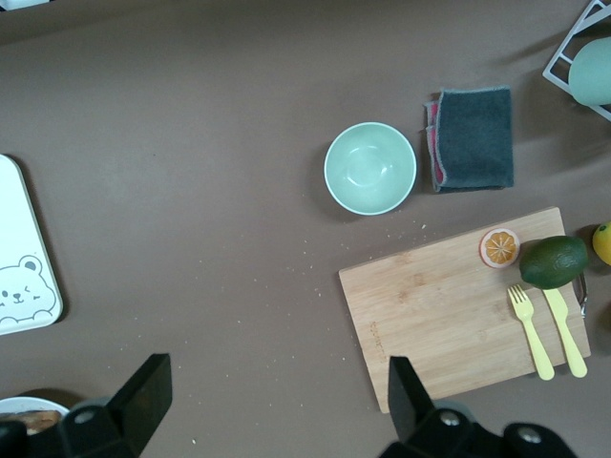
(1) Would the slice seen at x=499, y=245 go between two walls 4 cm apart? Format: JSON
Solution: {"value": false}
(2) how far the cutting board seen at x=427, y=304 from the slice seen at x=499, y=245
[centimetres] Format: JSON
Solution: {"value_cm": 13.4}
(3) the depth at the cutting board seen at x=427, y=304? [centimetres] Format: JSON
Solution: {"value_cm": 54.6}
